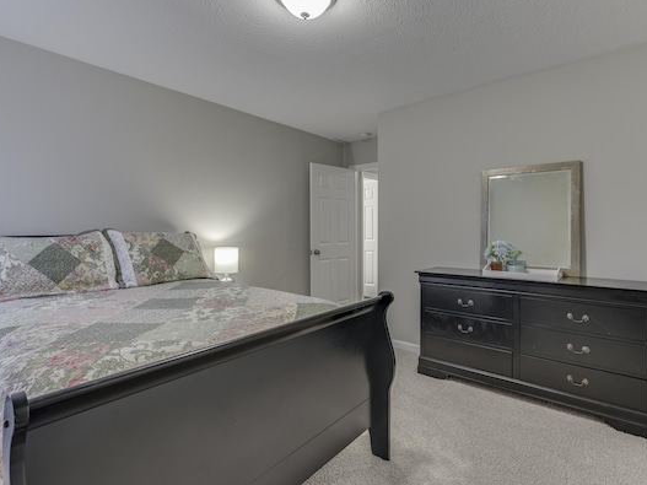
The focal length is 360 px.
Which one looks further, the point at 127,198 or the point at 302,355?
the point at 127,198

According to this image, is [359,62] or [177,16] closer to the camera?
[177,16]

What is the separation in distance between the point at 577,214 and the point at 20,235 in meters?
3.76

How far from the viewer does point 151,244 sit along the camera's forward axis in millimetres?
2600

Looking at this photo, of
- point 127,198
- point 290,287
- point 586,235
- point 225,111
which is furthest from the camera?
point 290,287

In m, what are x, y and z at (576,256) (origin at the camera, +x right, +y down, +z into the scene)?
(1.79, 0.10, 2.43)

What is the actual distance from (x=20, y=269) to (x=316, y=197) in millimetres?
2847

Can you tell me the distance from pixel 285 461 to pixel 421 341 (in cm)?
178

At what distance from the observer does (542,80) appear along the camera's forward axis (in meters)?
2.58

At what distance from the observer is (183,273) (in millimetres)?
2637

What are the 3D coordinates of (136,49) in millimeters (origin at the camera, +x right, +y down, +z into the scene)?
(-1236, -1286, 2449)

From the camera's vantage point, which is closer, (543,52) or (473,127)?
(543,52)

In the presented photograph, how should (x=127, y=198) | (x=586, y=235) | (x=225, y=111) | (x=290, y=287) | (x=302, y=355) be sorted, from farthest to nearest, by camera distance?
(x=290, y=287), (x=225, y=111), (x=127, y=198), (x=586, y=235), (x=302, y=355)

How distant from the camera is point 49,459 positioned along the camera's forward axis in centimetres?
80

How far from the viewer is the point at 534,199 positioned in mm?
2621

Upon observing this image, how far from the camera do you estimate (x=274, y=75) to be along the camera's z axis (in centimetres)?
276

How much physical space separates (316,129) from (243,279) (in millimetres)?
1935

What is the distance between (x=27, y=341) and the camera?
4.07 feet

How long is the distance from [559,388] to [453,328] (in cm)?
75

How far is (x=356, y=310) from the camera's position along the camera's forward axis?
165cm

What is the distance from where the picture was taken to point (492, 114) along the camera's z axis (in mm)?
2834

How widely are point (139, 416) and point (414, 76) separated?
2.75m

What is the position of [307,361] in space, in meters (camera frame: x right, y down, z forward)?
(-0.06, 0.47, 1.42)
